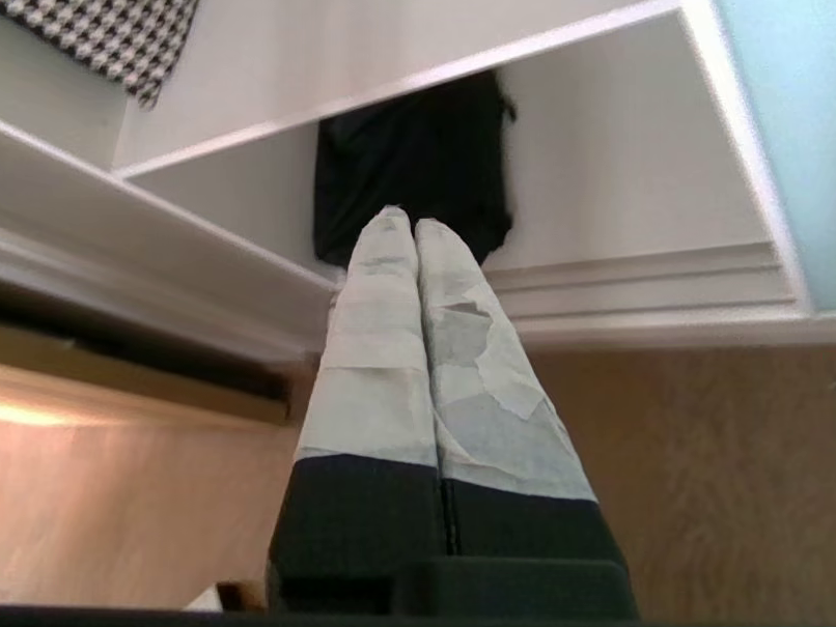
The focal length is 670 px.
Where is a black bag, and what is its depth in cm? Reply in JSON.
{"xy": [408, 148], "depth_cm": 104.0}
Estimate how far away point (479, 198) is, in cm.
95.4
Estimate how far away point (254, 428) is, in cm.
126.5
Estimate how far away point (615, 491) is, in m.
0.862
